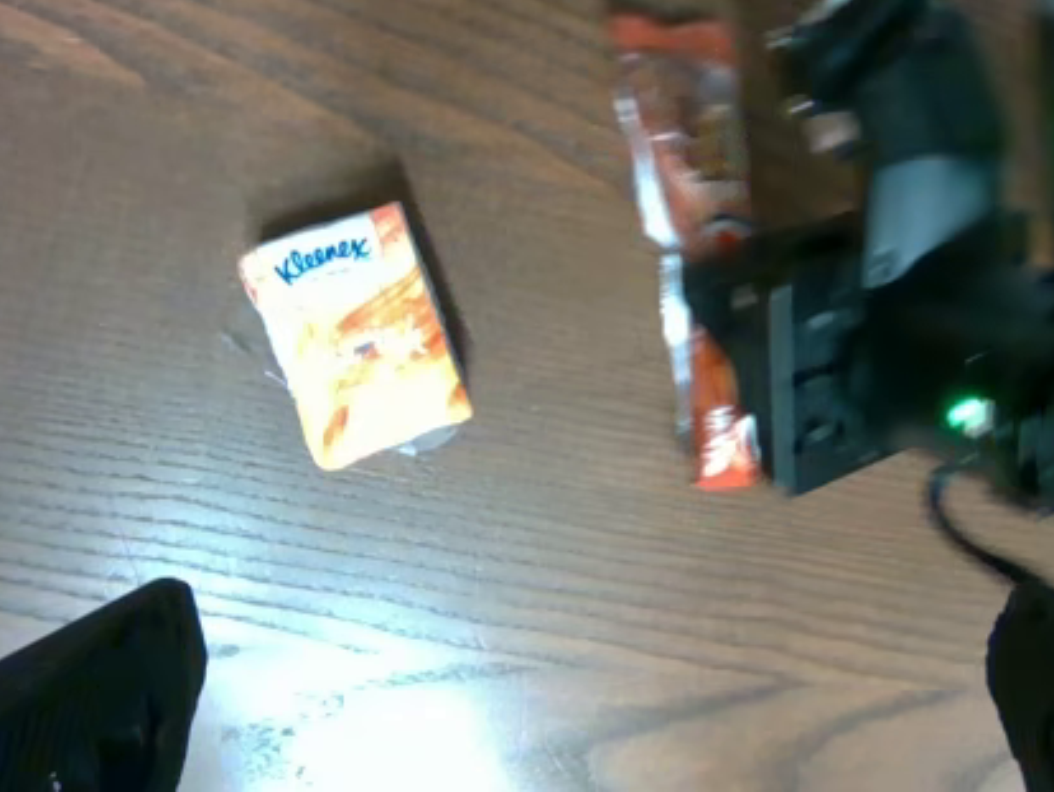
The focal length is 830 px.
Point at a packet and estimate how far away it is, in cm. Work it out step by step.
Location: (337, 283)
Edges: (315, 227), (396, 447)
Size in the image = sqrt((396 - 315)^2 + (447 - 227)^2) = 234 px
Actual size: about 7.3 cm
Distance = focal length * actual size / size in the image = 830 * 7.3 / 234 = 25.9 cm
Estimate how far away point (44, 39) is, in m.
0.258
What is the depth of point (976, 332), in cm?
19.2
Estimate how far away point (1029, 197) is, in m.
0.363
